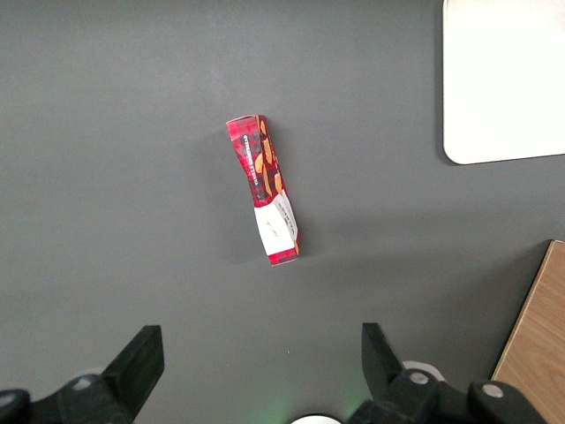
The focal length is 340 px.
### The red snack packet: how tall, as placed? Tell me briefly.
I'd say 100 millimetres.

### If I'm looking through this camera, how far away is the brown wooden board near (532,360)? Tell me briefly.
Close to 567 millimetres.

